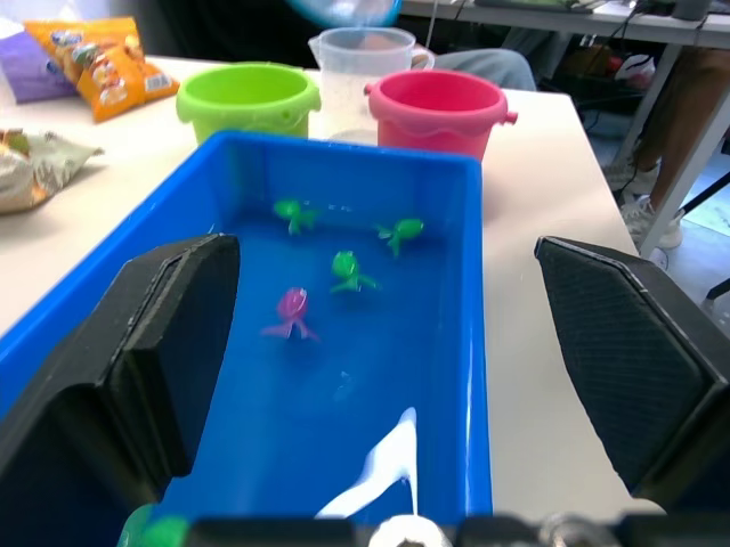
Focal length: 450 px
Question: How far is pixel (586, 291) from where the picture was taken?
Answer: 80 millimetres

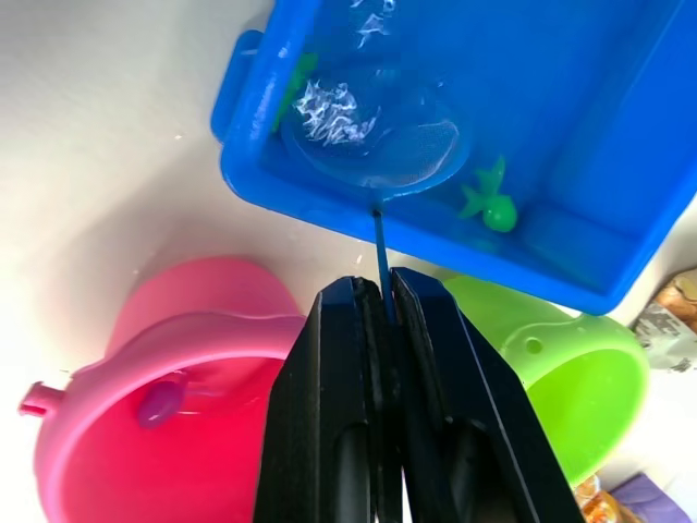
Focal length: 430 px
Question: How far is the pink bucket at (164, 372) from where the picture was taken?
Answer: 122 millimetres

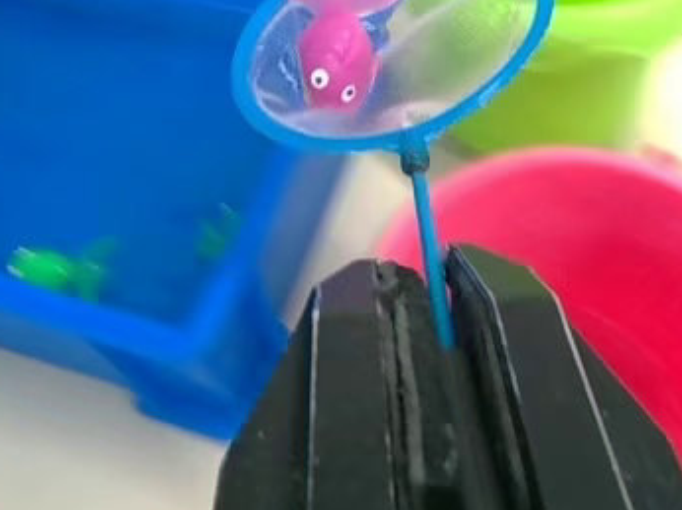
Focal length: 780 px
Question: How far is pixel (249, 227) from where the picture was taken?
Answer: 227 millimetres

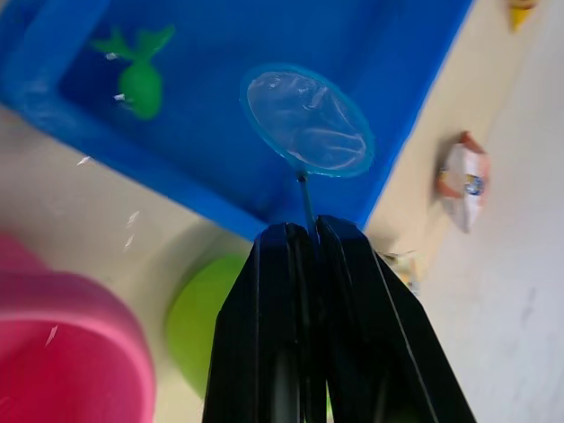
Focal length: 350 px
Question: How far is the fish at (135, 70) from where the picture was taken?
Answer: 158 millimetres

